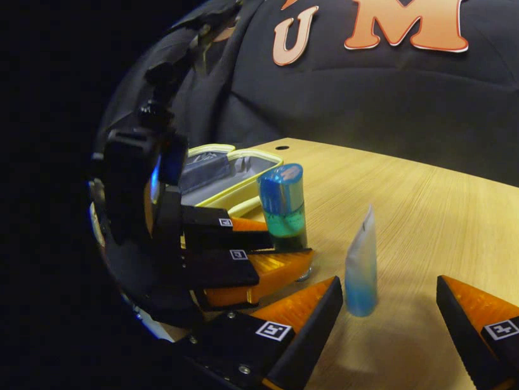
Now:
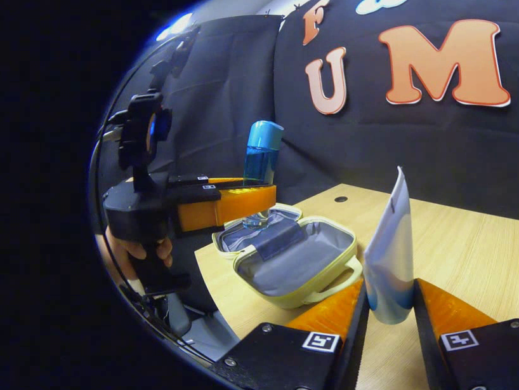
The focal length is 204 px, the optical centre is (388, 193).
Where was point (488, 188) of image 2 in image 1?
[439, 136]
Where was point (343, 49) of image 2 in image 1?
[316, 8]
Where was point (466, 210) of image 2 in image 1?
[414, 162]
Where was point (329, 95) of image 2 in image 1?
[290, 47]
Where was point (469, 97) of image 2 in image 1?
[427, 42]
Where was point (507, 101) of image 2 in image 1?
[464, 48]
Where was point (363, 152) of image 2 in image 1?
[311, 100]
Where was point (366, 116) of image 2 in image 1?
[321, 63]
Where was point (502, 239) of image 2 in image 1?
[455, 187]
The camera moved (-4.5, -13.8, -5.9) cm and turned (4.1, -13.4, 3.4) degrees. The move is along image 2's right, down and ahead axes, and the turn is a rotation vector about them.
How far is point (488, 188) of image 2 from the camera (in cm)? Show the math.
Match in image 1: (439, 136)
Lens distortion: too large to triangulate
Depth by eye ≈ 55.9 cm
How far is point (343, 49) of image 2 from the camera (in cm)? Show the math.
Match in image 1: (316, 8)
Lens distortion: too large to triangulate
Depth by eye ≈ 57.0 cm
